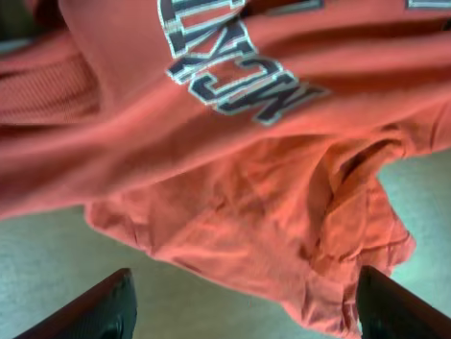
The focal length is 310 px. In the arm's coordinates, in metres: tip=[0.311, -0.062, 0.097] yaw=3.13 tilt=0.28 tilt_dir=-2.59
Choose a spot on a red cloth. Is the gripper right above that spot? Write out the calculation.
Red cloth: at (229, 185)
Where the gripper would land: (210, 185)
Gap right in the picture ≈ 0.014 m
Gap up in the picture ≈ -0.006 m
Picture right, in the arm's axes = (cos(yaw), sin(yaw)) = (cos(3.13), sin(3.13)) = (-1.000, 0.012)
Picture up, in the arm's axes = (-sin(yaw), cos(yaw)) = (-0.012, -1.000)
Move = gap right · picture right + gap up · picture up = 0.014 · (-1.000, 0.012) + (-0.006) · (-0.012, -1.000) = (-0.014, 0.006) m
Goal = tip + move = (0.311, -0.062) + (-0.014, 0.006) = (0.297, -0.056) m
Length of the move = √((-0.014)² + 0.006²) = 0.015 m
Lined up (within 0.02 m)? 0.015 < 0.02, so yes
